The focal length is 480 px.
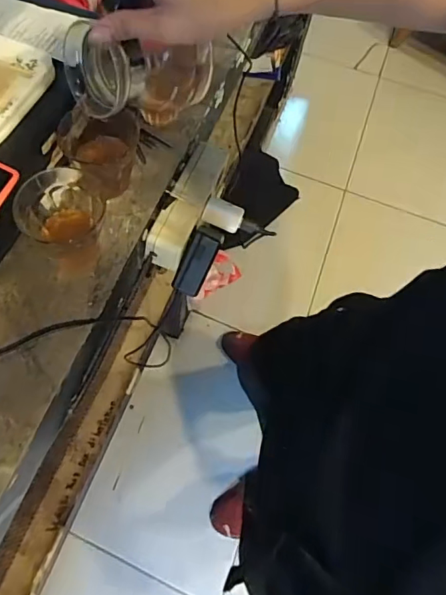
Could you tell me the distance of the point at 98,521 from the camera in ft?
3.917

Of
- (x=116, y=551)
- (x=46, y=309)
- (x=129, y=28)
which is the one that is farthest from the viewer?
(x=116, y=551)

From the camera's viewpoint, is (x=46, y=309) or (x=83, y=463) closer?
(x=46, y=309)

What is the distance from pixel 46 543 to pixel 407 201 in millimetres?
1346

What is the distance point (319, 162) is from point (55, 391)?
1.331 metres

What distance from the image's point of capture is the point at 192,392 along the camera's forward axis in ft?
4.259

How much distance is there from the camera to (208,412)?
1.285 metres

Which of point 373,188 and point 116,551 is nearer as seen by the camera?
point 116,551

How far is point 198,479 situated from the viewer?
1245 mm

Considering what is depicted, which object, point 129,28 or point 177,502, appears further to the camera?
point 177,502

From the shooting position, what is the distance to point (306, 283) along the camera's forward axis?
1543 mm

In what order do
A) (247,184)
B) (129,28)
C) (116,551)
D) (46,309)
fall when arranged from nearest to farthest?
(129,28) < (46,309) < (116,551) < (247,184)

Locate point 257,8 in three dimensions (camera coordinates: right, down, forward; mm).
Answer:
(25, -197, 302)

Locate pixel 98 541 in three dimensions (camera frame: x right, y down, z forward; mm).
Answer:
(-283, 528, 1181)

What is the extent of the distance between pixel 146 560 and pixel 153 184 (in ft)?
3.171

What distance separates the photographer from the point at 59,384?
43.1 cm

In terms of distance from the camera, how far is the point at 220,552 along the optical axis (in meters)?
1.190

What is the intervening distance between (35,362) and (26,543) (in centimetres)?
46.5

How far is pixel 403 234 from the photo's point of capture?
1578 mm

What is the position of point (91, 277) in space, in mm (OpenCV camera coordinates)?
(-128, -21, 466)

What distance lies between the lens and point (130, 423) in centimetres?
126.3

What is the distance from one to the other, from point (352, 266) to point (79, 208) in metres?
1.242

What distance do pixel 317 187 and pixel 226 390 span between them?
717mm
